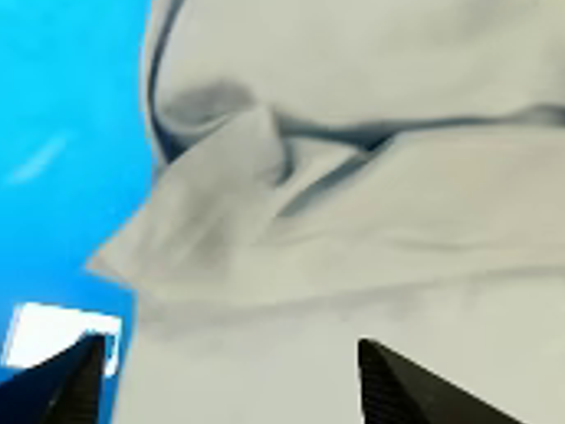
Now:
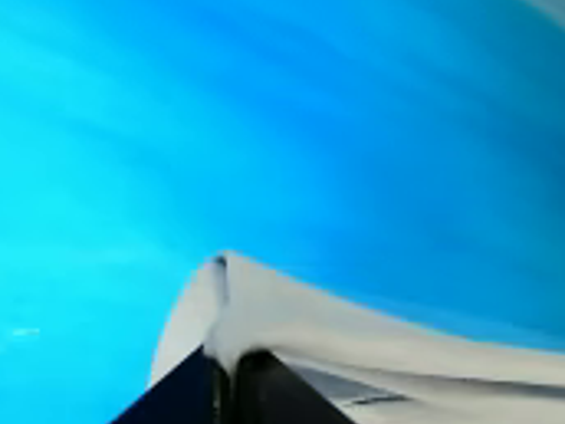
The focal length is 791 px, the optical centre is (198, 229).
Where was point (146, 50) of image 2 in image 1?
out of view
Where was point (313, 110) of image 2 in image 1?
out of view
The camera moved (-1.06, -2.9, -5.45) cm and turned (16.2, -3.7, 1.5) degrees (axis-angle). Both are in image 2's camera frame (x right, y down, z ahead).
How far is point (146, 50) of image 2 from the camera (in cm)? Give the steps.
Same point in image 1: out of view, so can't triangulate
Estimated depth ~ 29.7 cm
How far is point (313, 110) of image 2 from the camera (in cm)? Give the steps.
Same point in image 1: out of view, so can't triangulate
Estimated depth ~ 32.3 cm
